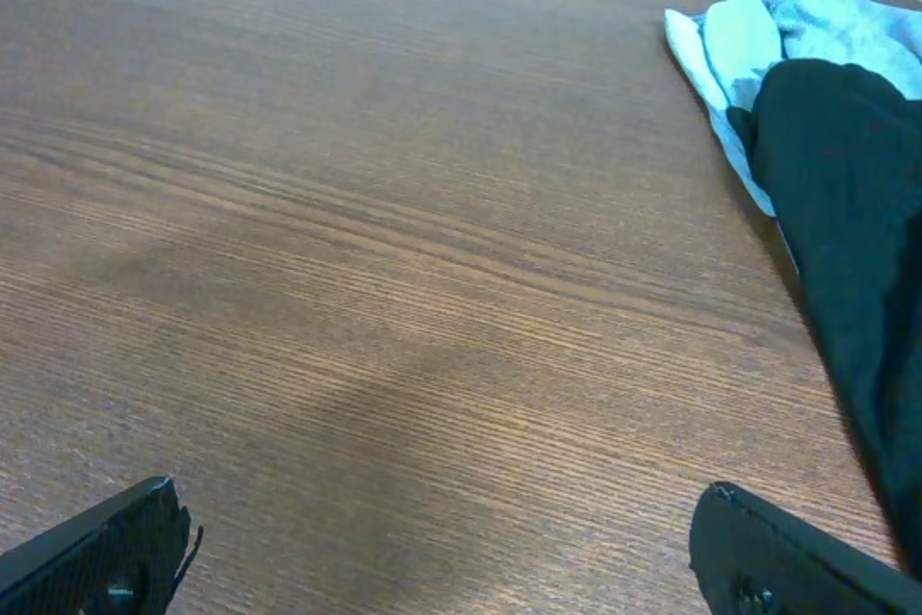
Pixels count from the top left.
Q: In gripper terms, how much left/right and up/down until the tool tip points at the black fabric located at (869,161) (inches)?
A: 8.7 inches right and 0.9 inches up.
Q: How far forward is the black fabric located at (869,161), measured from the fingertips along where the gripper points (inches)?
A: 8.5 inches.
